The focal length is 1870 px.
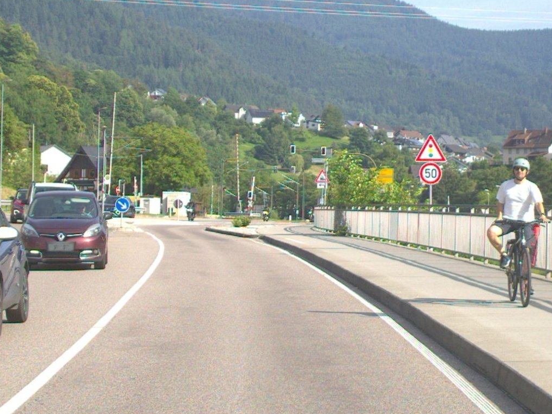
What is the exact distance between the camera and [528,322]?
19.8 metres

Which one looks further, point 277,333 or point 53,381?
point 277,333

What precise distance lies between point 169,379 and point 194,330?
5482 millimetres

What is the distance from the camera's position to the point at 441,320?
834 inches

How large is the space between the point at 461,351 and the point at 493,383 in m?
3.38

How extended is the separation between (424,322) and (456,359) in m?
5.09

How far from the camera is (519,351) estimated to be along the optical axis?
1600 centimetres

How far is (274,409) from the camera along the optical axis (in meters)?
13.4

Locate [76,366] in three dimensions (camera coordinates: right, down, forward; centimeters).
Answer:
(-177, 141, 1659)

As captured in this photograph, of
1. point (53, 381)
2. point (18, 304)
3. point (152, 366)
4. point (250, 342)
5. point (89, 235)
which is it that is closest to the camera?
point (53, 381)

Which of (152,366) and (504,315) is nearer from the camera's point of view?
(152,366)

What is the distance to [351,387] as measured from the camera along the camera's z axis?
590 inches

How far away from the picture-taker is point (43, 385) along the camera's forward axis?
1493 centimetres

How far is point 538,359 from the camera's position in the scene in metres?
15.3

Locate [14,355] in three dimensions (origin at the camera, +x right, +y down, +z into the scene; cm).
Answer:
(-249, 141, 1781)

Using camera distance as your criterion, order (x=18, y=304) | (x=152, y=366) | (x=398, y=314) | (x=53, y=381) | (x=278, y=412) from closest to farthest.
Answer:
1. (x=278, y=412)
2. (x=53, y=381)
3. (x=152, y=366)
4. (x=18, y=304)
5. (x=398, y=314)

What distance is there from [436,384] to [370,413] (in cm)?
203

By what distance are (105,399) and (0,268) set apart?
642cm

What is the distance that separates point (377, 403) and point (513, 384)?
1638mm

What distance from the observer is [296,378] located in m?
15.7

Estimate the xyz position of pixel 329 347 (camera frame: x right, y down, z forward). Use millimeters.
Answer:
(552, 1424, 19014)

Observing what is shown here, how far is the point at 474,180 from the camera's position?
163 ft

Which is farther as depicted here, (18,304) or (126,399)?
(18,304)
